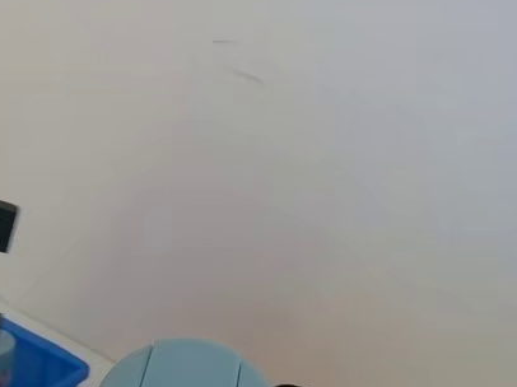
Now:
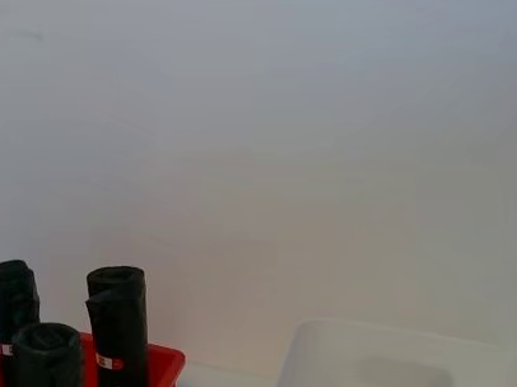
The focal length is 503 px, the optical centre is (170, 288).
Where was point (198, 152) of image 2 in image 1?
[409, 258]
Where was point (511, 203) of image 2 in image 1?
out of view
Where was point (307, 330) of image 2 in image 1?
out of view
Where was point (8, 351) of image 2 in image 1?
out of view
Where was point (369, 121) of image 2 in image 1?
out of view
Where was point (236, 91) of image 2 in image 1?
[486, 205]
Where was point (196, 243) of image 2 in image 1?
[370, 354]
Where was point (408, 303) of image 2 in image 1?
out of view
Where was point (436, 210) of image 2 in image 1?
out of view
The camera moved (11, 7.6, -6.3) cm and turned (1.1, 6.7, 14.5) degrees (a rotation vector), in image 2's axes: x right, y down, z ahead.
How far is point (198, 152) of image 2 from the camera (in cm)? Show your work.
In image 1: (409, 258)
Lens distortion: small
With the camera's turn undone = (409, 258) rotated by (-1.1, -6.7, -14.5) degrees = (328, 220)
Parallax in x = 328 - 198 = 130 px
Pixels from centre = 328 - 170 = 158 px
Depth = (focal length * move right - pixels from centre * move ahead) / parallax = (503 * 11 - 158 * (-6.3)) / 130 = (5533 - (-995.4)) / 130 = 6528.4 / 130 = 50.2 cm
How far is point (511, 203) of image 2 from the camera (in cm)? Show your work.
In image 1: out of view, so can't triangulate
Depth ≈ 42.5 cm
